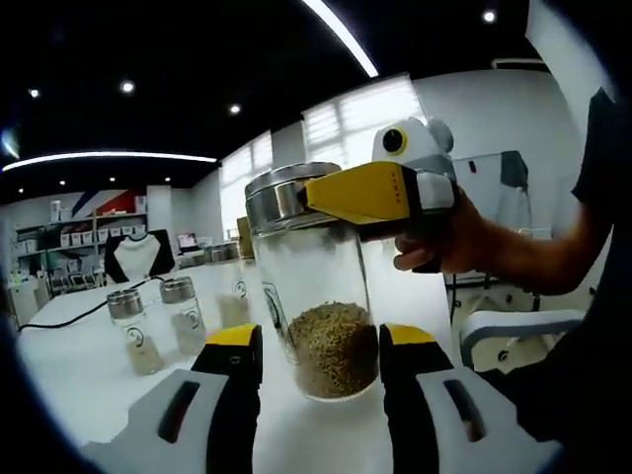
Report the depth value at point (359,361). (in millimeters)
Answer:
It's 87 millimeters away.
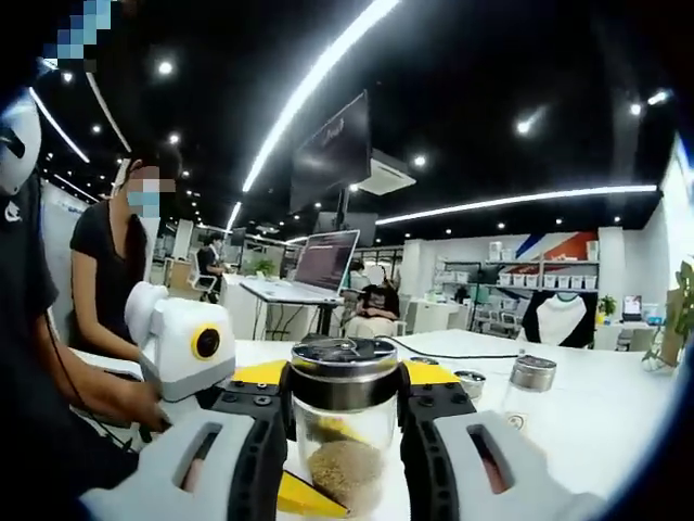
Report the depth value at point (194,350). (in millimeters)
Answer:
It's 115 millimeters away.
